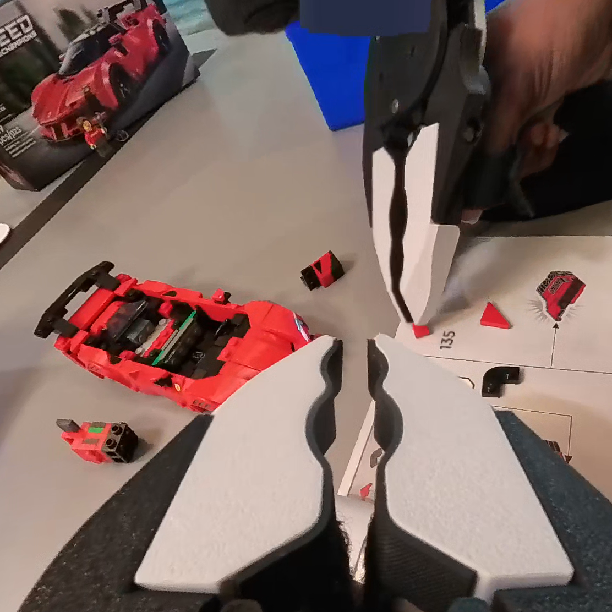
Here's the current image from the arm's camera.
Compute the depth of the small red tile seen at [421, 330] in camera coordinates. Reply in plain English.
The estimated depth of the small red tile seen at [421, 330] from the camera is 23.3 centimetres.
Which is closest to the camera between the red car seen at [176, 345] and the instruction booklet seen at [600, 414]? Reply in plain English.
Between the red car seen at [176, 345] and the instruction booklet seen at [600, 414], the lens is nearest to the instruction booklet.
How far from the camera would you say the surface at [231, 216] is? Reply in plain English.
The distance from the camera to the surface at [231, 216] is 39.2 centimetres.
